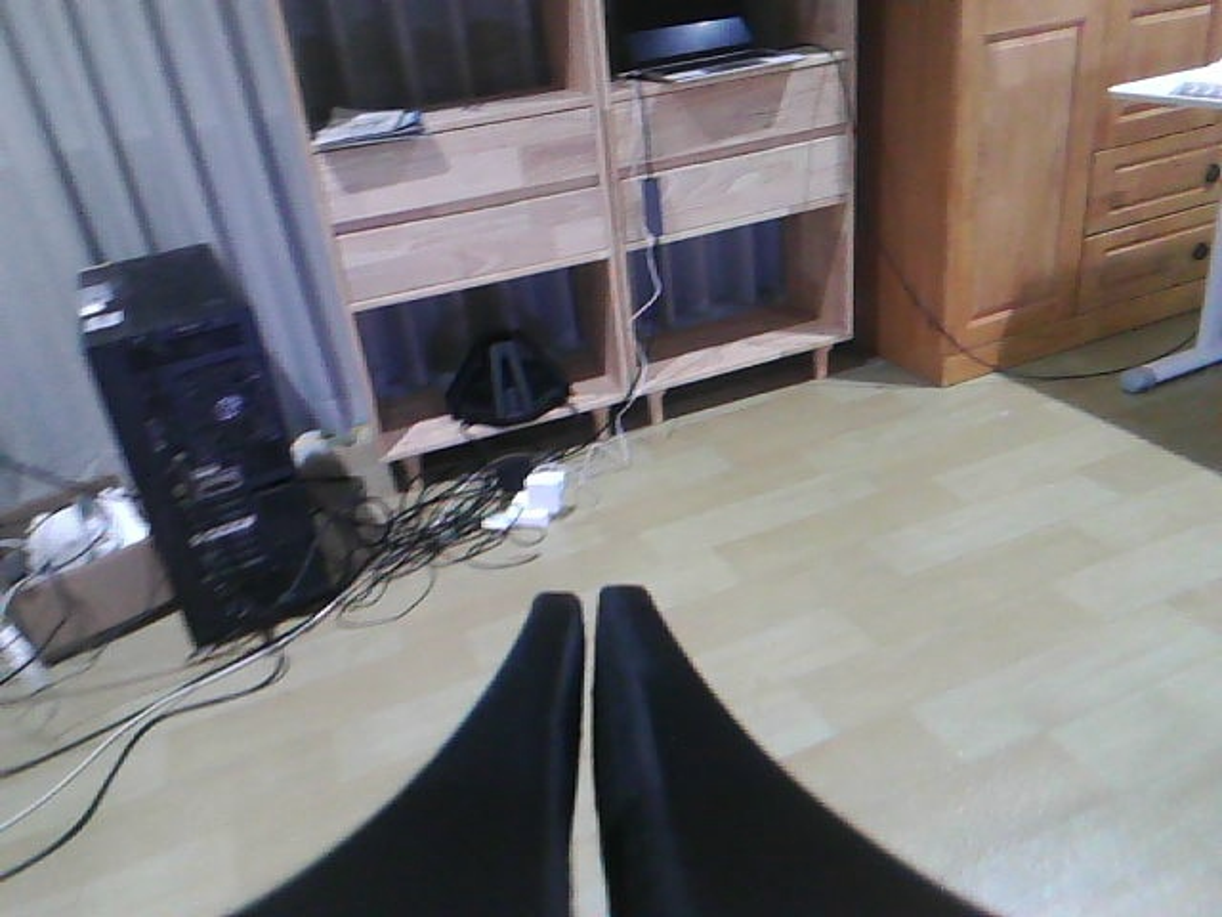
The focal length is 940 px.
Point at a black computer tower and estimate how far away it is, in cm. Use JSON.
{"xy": [191, 440], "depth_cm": 154.0}
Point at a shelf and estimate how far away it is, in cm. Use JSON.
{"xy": [480, 232], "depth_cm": 190.0}
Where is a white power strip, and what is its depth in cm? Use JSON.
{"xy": [535, 499], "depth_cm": 194.5}
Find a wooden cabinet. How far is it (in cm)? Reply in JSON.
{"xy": [993, 172], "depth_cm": 207.1}
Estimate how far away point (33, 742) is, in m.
1.518
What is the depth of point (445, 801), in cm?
7.3
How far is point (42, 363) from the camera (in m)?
2.078
